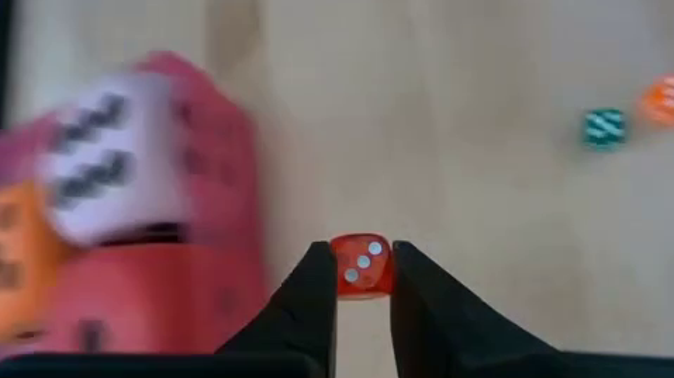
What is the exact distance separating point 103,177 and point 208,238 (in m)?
0.053

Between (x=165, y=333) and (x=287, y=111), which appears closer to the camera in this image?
(x=165, y=333)

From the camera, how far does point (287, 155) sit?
0.829ft

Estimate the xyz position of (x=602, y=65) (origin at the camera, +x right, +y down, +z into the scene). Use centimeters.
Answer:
(11.2, -5.3, 19.9)

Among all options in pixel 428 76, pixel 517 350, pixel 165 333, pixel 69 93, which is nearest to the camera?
pixel 517 350

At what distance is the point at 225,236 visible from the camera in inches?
8.53

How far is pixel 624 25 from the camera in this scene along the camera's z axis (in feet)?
0.652

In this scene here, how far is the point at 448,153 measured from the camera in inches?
8.59

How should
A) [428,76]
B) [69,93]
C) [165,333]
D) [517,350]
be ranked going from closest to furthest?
[517,350], [165,333], [428,76], [69,93]

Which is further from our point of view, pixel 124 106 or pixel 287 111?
pixel 287 111

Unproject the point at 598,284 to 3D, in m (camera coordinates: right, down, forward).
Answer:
(0.103, 0.038, 0.185)

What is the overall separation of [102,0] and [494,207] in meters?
0.335

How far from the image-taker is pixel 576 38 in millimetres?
205

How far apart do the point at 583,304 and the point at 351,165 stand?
4.67 inches

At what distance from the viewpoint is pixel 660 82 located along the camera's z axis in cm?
18.0

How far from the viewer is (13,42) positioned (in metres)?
0.393

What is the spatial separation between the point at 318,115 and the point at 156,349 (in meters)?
0.143

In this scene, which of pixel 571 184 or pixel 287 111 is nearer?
pixel 571 184

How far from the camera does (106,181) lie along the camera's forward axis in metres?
0.190

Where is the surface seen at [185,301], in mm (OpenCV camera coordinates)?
(-62, 45, 180)

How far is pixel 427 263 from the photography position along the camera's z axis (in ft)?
0.311

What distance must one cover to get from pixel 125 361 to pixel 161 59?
21.1cm

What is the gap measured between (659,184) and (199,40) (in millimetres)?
263
